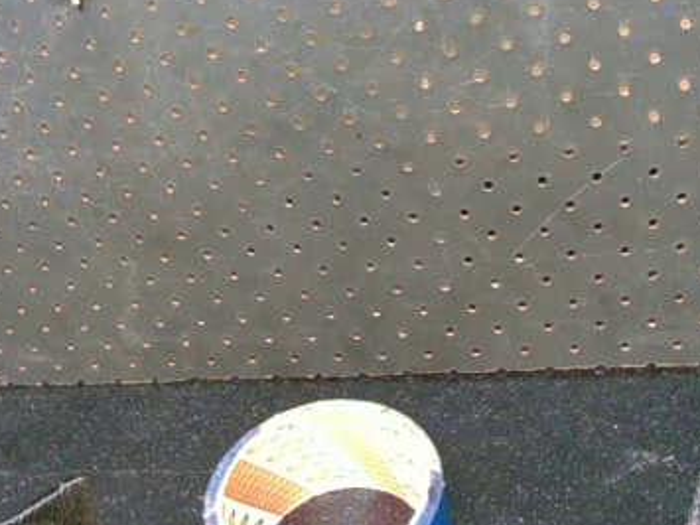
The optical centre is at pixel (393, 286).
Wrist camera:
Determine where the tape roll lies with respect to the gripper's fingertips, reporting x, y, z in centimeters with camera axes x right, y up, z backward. (-3.2, -6.7, -19.6)
